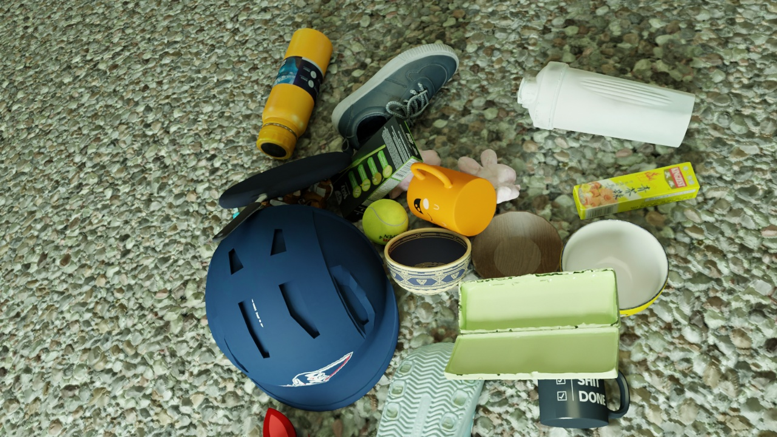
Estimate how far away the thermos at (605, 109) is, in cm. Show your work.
Edge pixels: (518, 89), (689, 122)
Actual span parallel to the image plane ≈ 24.3 cm
Span in the image = sqrt((689 - 518)^2 + (122 - 89)^2) = 174 px
Focal length ≈ 560 px
Distance from the camera = focal length * actual span / span in the image = 560 * 24.3 / 174 = 78.2 cm
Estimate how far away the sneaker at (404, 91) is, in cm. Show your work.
Edge pixels: (337, 132), (453, 51)
Actual span parallel to the image plane ≈ 22.2 cm
Span in the image = sqrt((453 - 337)^2 + (132 - 51)^2) = 141 px
Distance from the camera = focal length * actual span / span in the image = 560 * 22.2 / 141 = 88.2 cm
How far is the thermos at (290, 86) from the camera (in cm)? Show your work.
Edge pixels: (317, 30), (271, 157)
Actual span parallel to the image plane ≈ 23.2 cm
Span in the image = sqrt((317 - 271)^2 + (157 - 30)^2) = 135 px
Distance from the camera = focal length * actual span / span in the image = 560 * 23.2 / 135 = 96.2 cm
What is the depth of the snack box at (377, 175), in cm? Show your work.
Edge pixels: (337, 207), (411, 133)
Actual span parallel to the image plane ≈ 15.3 cm
Span in the image = sqrt((411 - 337)^2 + (207 - 133)^2) = 105 px
Distance from the camera = focal length * actual span / span in the image = 560 * 15.3 / 105 = 81.6 cm
